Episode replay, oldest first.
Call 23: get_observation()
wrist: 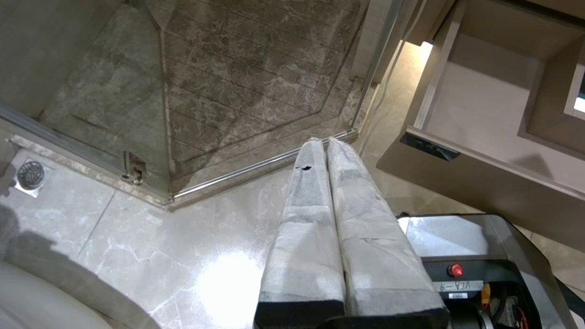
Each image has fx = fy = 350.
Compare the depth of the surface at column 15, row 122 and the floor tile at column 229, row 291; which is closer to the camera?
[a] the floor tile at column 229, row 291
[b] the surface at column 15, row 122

b

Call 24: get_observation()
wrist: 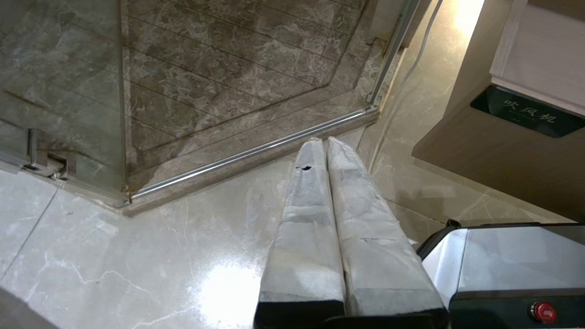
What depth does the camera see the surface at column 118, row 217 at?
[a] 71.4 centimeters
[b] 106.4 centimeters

a

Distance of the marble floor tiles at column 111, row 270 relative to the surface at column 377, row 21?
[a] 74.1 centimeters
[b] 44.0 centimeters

a

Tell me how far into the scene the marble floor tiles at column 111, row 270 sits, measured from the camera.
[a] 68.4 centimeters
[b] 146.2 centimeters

a

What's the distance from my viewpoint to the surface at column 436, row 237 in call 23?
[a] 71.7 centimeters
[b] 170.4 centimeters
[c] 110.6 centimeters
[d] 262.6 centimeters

a

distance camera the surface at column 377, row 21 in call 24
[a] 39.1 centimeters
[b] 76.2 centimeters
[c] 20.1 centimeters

b

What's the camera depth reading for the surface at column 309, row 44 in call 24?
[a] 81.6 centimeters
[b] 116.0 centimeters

a

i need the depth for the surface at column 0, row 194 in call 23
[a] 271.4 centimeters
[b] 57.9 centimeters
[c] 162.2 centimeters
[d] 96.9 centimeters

d

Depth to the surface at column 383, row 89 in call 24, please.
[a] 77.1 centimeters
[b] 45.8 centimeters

a

